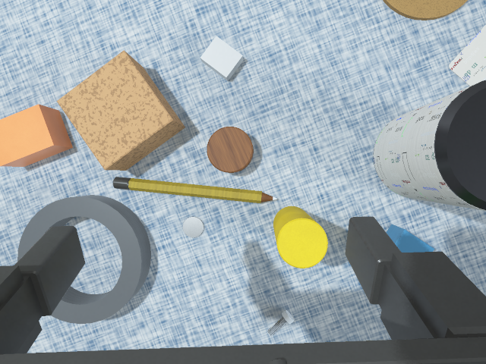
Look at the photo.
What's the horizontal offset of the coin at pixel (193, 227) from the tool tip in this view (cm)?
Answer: left 3.0 centimeters
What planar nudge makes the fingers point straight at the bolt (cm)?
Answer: right 4.7 centimeters; down 15.5 centimeters
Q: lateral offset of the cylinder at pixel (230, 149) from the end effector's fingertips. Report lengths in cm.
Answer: right 0.4 centimeters
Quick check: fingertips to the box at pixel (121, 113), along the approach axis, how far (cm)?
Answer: 14.9 centimeters
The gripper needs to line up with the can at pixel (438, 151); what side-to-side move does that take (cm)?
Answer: right 11.9 centimeters
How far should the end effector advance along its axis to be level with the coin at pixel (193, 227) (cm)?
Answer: 14.6 centimeters
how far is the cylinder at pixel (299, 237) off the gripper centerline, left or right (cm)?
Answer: right 4.9 centimeters
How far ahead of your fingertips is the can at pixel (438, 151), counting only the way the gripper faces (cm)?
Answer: 5.9 centimeters
